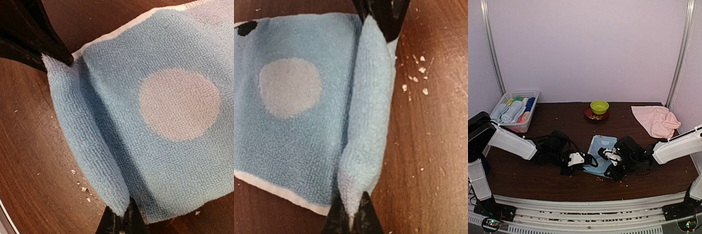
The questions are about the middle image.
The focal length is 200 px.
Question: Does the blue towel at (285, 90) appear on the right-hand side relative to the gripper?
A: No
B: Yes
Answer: A

